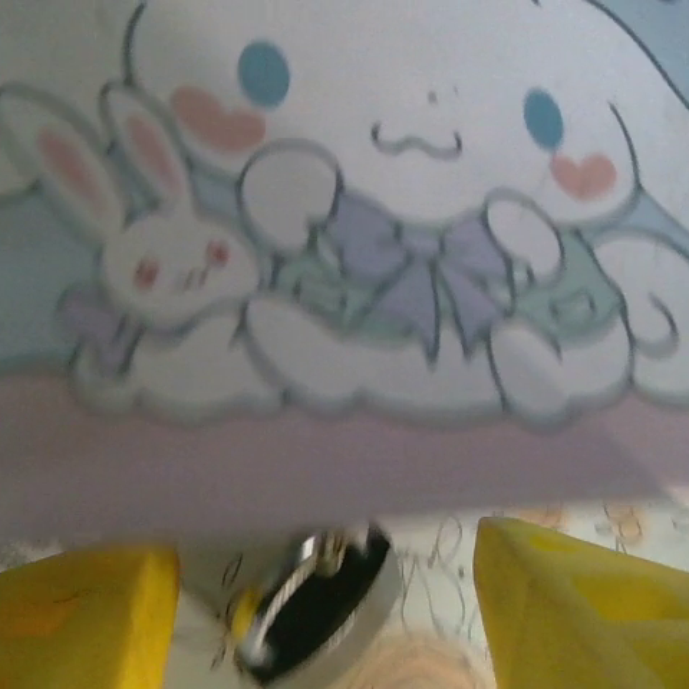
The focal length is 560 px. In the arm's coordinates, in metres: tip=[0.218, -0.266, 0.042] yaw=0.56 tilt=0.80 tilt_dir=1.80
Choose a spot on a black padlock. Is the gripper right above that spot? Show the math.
Black padlock: at (315, 610)
Going straight down, the gripper lands at: (327, 550)
Offset right in the image ≈ -0.002 m
Offset up in the image ≈ -0.009 m
Image right, in the arm's axes = (cos(yaw), sin(yaw)) = (cos(0.56), sin(0.56)) = (0.847, 0.531)
Image up, in the arm's axes = (-sin(yaw), cos(yaw)) = (-0.531, 0.847)
Move = offset right · image right + offset up · image up = -0.002 · (0.847, 0.531) + (-0.009) · (-0.531, 0.847) = (0.003, -0.009) m
Goal = tip + move = (0.218, -0.266) + (0.003, -0.009) = (0.221, -0.275) m
Length of the move = √(0.003² + (-0.009)²) = 0.009 m
Lined up (within 0.02 m)? 0.009 < 0.02, so yes
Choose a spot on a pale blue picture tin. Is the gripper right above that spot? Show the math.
Pale blue picture tin: at (326, 230)
Going straight down, the gripper lands at: (327, 550)
Offset right in the image ≈ -0.015 m
Offset up in the image ≈ 0.032 m
Image right, in the arm's axes = (cos(yaw), sin(yaw)) = (cos(0.56), sin(0.56)) = (0.847, 0.531)
Image up, in the arm's axes = (-sin(yaw), cos(yaw)) = (-0.531, 0.847)
Move = offset right · image right + offset up · image up = -0.015 · (0.847, 0.531) + 0.032 · (-0.531, 0.847) = (-0.030, 0.019) m
Goal = tip + move = (0.218, -0.266) + (-0.030, 0.019) = (0.188, -0.247) m
Length of the move = √((-0.030)² + 0.019²) = 0.036 m
Lined up (within 0.02 m)? 0.036 ≥ 0.02, so no
